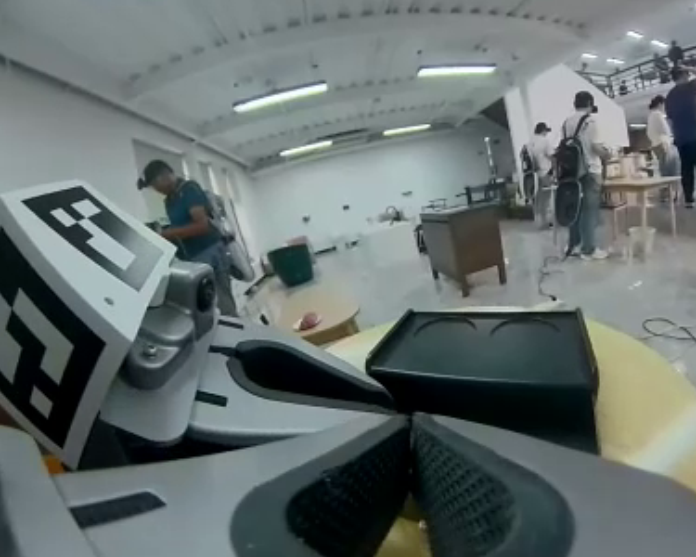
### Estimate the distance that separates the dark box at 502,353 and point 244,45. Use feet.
11.4 feet

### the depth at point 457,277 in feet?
7.8 feet

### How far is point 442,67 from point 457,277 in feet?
9.6 feet

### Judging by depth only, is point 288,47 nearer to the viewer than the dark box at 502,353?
no

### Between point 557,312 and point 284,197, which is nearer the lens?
point 557,312

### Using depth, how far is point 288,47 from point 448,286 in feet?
9.8 feet

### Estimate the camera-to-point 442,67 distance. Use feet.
10.1 feet

